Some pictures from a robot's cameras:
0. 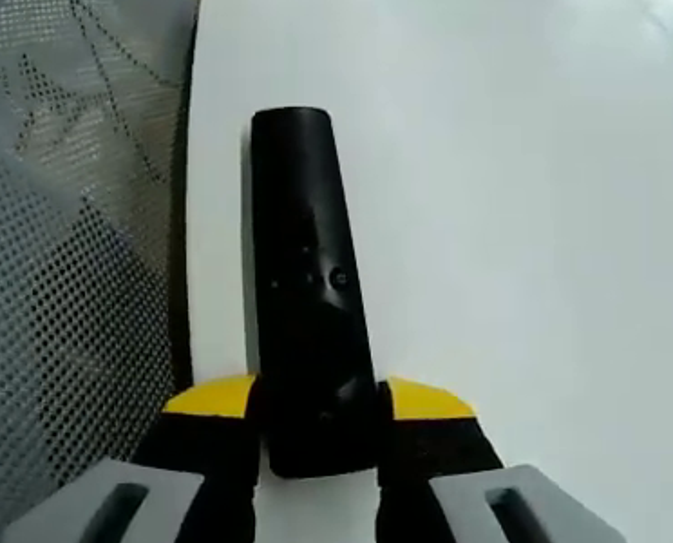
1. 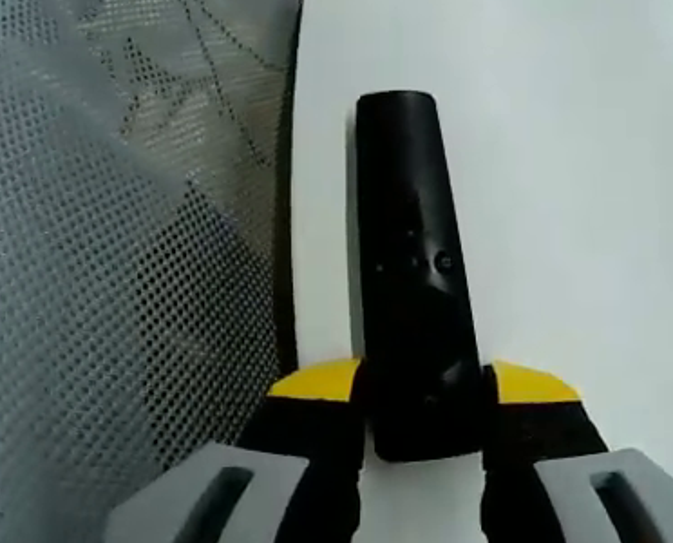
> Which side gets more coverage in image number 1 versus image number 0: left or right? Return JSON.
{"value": "left"}
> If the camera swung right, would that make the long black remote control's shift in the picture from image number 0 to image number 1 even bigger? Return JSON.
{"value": "no"}
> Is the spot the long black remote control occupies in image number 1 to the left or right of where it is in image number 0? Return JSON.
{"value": "right"}
